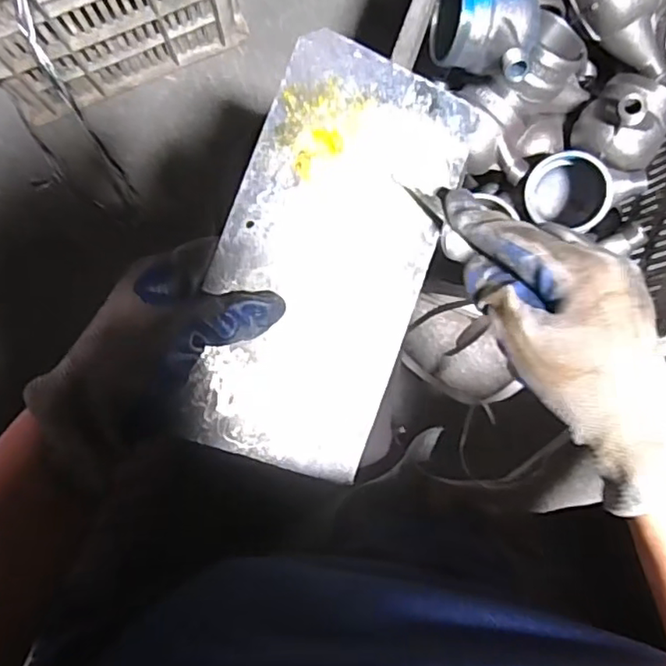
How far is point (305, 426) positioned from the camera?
1.107ft

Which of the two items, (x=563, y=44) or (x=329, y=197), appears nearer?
(x=329, y=197)

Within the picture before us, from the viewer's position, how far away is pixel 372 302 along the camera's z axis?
346 mm

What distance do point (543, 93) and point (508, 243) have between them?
39.0 centimetres

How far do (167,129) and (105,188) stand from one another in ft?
0.37

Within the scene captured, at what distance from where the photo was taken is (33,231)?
735 millimetres

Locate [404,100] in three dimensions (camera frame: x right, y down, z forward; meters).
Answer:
(0.042, -0.136, 0.341)

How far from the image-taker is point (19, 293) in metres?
0.74

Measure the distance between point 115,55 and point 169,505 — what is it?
58.7 centimetres

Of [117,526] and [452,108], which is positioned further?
[452,108]

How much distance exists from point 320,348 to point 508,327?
10.4 centimetres

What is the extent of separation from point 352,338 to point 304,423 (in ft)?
0.18

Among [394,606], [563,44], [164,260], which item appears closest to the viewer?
[394,606]

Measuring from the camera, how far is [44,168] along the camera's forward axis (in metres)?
0.75

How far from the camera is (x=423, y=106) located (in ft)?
1.13

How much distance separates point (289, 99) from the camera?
0.32m

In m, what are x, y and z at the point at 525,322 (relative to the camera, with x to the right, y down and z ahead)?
(0.093, -0.006, 0.286)

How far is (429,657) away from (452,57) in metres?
0.49

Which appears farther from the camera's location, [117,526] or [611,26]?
[611,26]

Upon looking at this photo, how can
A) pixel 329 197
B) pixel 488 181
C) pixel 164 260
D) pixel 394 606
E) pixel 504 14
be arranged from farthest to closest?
pixel 488 181
pixel 504 14
pixel 329 197
pixel 164 260
pixel 394 606

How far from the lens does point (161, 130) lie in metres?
0.77

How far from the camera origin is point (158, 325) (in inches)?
11.25

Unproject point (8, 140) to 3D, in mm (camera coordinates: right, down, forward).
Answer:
(-419, -250, 753)
